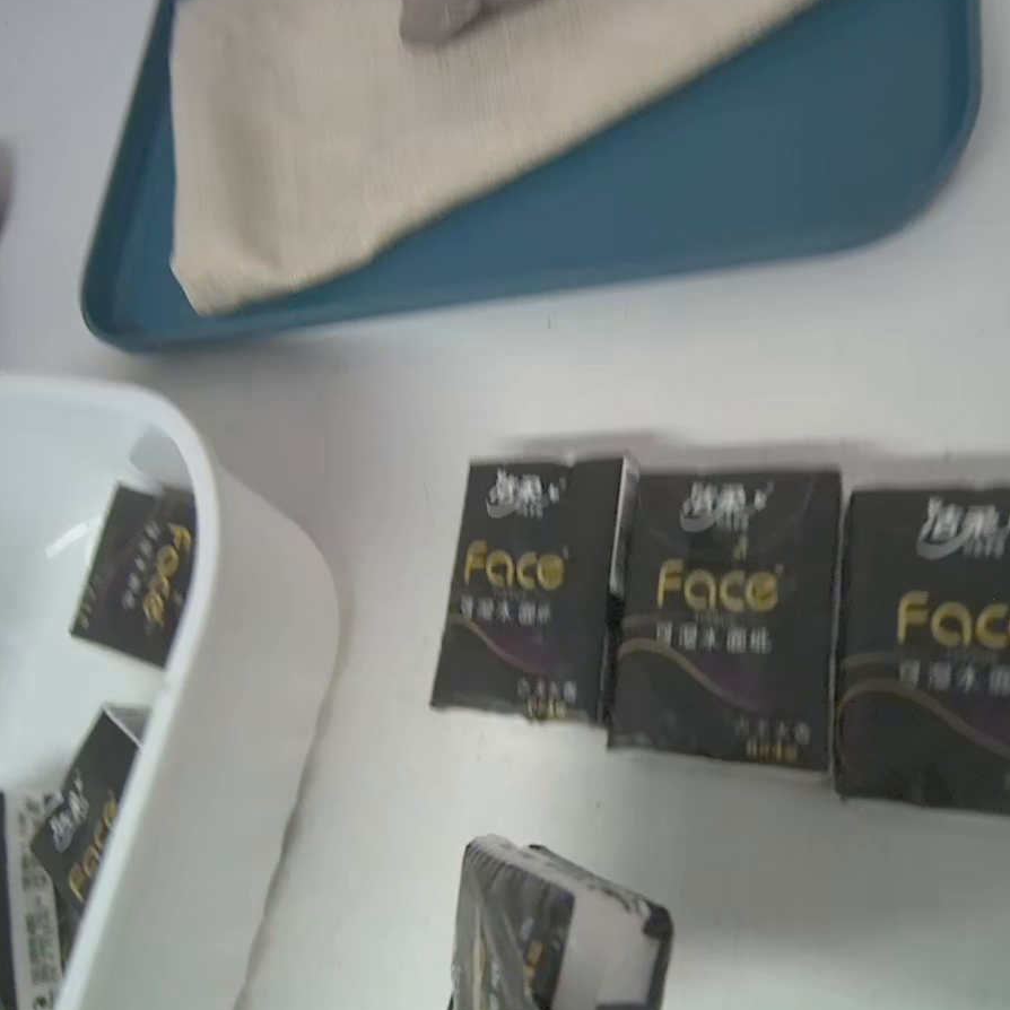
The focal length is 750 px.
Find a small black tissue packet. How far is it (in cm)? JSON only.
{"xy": [969, 721], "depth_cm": 14.1}
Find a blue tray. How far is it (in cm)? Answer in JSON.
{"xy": [803, 146], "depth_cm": 19.3}
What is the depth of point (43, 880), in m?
0.22
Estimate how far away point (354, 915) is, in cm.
19.7
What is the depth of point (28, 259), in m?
0.32
